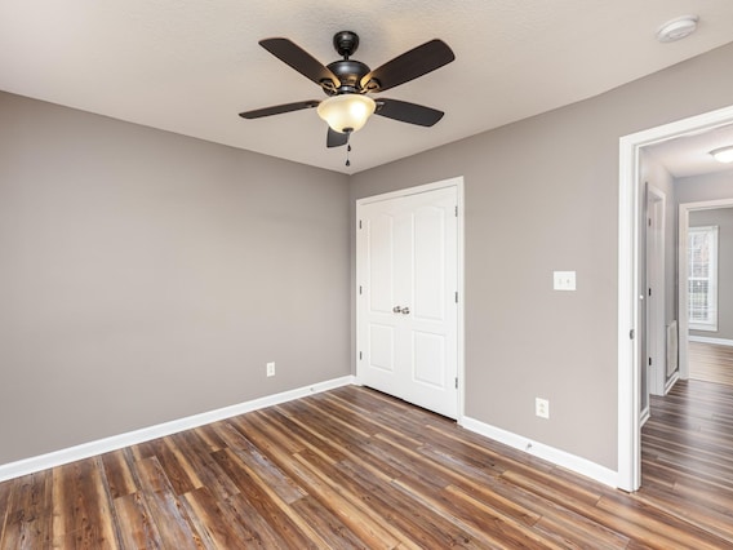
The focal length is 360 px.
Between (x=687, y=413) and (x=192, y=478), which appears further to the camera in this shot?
(x=687, y=413)

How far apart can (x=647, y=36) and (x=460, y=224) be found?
5.34 feet

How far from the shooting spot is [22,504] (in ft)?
6.54

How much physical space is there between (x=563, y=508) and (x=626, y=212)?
1773 mm

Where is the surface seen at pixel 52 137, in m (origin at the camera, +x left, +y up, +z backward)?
(2.18, 0.95, -2.39)

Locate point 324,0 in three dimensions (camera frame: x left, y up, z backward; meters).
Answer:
(0.18, 1.17, -1.52)

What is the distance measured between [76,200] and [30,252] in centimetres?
45

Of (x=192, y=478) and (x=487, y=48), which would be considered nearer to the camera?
(x=487, y=48)

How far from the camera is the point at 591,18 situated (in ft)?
5.56

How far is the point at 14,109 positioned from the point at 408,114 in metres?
2.56

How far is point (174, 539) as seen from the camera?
69.7 inches

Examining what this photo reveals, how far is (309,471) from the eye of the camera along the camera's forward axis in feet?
7.87

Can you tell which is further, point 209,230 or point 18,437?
point 209,230

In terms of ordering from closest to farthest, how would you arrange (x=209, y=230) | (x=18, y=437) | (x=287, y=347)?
(x=18, y=437) < (x=209, y=230) < (x=287, y=347)

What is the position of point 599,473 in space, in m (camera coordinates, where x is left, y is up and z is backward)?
(-1.47, -1.26, -2.36)

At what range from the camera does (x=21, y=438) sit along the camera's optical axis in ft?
7.42

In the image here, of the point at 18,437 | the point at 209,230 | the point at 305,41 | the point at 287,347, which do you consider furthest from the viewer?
the point at 287,347

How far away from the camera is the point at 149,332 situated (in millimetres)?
2801

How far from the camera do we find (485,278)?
3008 mm

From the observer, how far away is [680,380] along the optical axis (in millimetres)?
4439

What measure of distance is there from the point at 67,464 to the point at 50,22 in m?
2.69

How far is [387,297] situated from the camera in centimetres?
387

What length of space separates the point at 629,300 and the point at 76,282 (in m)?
3.68
